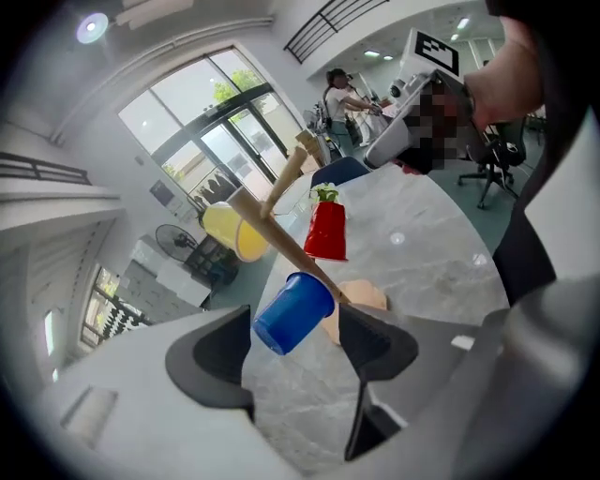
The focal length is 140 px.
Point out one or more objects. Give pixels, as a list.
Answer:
- blue cup (293, 313)

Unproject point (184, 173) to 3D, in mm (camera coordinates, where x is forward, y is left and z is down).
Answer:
(2376, 2335, -1328)

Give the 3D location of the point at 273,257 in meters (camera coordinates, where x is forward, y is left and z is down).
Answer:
(2.047, 0.323, 0.303)

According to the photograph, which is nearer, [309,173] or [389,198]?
[389,198]

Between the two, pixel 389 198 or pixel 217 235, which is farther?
pixel 389 198

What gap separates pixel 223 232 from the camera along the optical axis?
0.480 feet

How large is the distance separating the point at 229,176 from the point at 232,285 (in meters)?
2.380

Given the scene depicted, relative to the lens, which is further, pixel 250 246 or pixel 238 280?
pixel 238 280

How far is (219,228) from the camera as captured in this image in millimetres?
149

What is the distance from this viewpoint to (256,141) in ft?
10.143

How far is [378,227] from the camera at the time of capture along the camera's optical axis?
0.408m

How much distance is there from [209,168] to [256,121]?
1733mm

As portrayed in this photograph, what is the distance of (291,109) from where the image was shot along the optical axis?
3223 mm

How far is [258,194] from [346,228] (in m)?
3.330

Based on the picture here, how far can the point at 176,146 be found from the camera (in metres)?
2.121

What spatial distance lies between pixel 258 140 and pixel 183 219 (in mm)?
2588

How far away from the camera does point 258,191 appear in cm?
342.3

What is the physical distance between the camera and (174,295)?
6.895 feet
